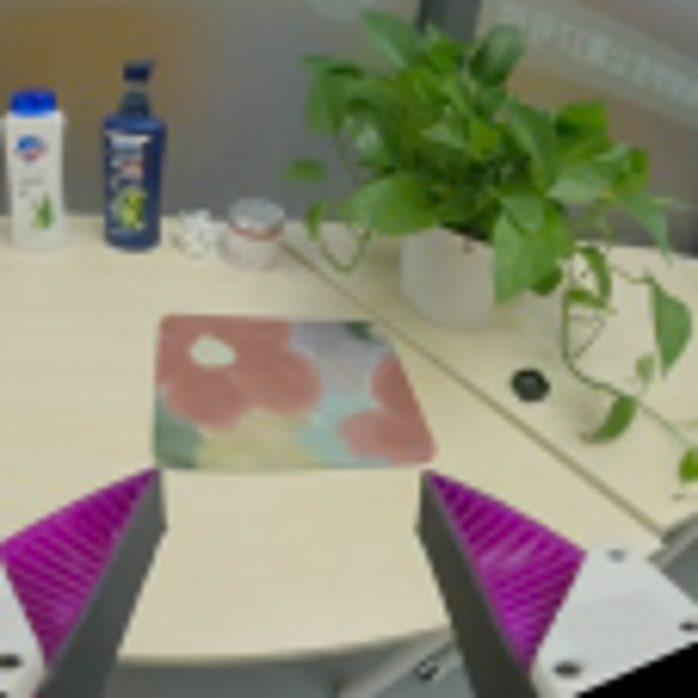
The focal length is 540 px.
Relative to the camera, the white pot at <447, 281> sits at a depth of 0.63 m.
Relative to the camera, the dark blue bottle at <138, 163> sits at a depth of 0.57 m.
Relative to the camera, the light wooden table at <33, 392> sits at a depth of 0.44 m.
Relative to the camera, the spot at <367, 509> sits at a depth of 0.44 m.
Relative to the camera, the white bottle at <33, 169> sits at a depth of 0.53 m.
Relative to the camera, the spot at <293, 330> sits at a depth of 0.60 m.
